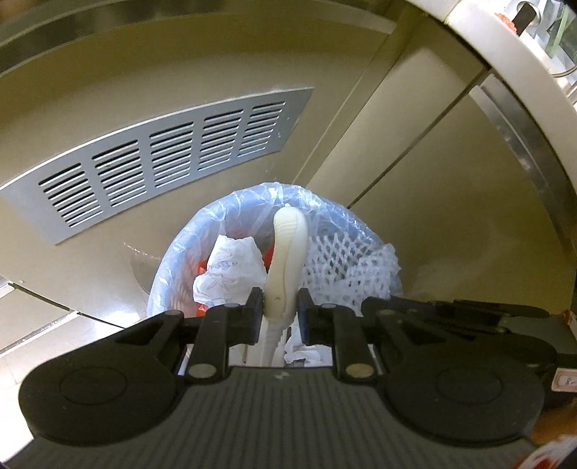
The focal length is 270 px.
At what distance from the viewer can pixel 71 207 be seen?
136 mm

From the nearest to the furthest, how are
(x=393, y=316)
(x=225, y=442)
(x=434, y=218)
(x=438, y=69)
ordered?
(x=225, y=442), (x=393, y=316), (x=438, y=69), (x=434, y=218)

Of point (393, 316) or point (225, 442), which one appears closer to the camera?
point (225, 442)

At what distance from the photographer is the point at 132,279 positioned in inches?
11.36

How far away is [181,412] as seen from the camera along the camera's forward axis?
44 mm

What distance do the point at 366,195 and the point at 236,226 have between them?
17.4 cm

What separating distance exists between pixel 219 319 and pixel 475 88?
25.9 centimetres

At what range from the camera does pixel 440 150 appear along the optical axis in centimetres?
22.4

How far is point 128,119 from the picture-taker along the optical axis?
0.12 m

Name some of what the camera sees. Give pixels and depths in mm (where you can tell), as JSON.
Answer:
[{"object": "foam net", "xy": [346, 267]}, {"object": "grey vent grille", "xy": [162, 155], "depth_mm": 162}, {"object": "trash bin", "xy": [180, 249], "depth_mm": 209}, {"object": "white toothbrush", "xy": [287, 260], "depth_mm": 159}]

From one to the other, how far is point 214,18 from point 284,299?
5.87 inches

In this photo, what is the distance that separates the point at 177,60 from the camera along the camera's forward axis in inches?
4.07

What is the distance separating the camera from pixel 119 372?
5.3 cm

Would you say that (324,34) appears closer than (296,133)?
Yes

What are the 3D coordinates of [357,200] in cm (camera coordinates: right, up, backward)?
(10.3, 3.9, -34.9)

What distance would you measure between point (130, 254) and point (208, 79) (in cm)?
19.5

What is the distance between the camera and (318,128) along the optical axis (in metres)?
0.26

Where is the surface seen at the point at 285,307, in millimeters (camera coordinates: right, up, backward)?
(3, -43, -142)
